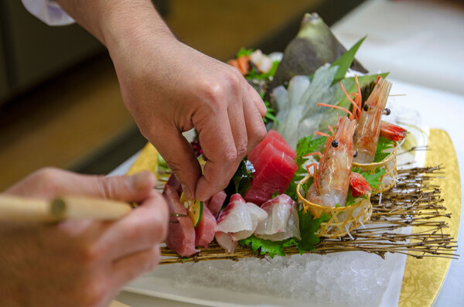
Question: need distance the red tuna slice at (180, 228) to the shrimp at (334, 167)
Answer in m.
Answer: 0.136 m

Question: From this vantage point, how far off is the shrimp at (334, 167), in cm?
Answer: 66.5 cm

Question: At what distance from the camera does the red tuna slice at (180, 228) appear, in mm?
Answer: 659 mm

